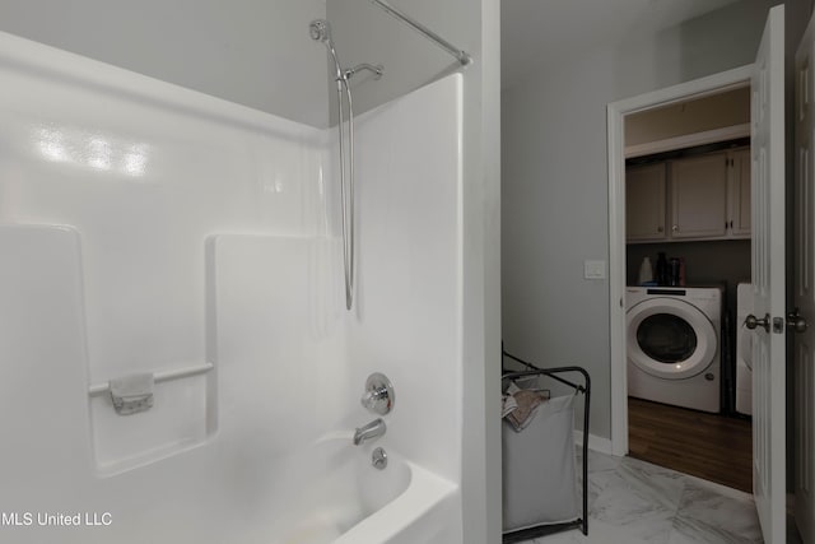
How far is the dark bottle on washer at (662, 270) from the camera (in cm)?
328.5
